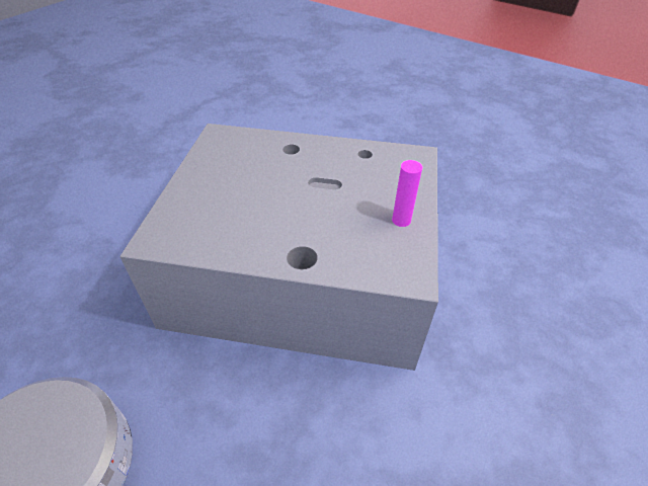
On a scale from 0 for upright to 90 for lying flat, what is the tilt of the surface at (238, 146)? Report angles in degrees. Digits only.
90
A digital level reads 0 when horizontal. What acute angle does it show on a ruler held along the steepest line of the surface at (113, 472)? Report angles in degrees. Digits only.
90
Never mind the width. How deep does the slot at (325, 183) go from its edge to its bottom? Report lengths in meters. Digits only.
0.004
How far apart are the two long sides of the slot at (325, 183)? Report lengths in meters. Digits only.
0.011
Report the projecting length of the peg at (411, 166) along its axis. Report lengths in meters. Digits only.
0.043
